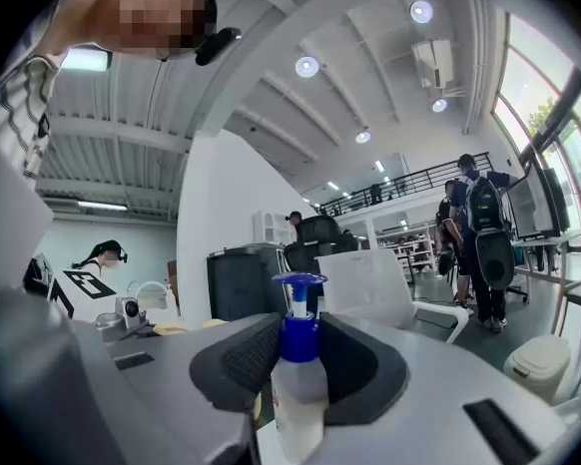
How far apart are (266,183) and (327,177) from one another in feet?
13.394

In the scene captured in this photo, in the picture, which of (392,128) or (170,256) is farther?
(392,128)

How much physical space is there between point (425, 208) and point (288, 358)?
6229 millimetres

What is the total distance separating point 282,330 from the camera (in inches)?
3.68

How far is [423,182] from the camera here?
4.036 meters

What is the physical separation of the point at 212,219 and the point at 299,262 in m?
1.753

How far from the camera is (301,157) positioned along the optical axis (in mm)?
6343

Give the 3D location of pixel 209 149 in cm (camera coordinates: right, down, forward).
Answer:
(-88.7, -90.8, 144.7)

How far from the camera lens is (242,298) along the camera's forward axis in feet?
3.347

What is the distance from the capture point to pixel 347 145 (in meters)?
5.764

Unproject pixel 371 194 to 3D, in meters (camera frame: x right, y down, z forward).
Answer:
(3.128, -1.521, 5.345)

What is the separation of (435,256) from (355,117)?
18.771 ft

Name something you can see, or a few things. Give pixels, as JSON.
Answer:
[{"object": "soap dispenser", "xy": [295, 378]}]

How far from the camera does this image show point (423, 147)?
12.901ft

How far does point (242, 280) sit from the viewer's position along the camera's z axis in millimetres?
1058

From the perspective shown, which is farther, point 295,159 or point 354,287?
point 295,159

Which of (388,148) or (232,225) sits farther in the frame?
(388,148)

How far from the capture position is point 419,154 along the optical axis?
4096 mm
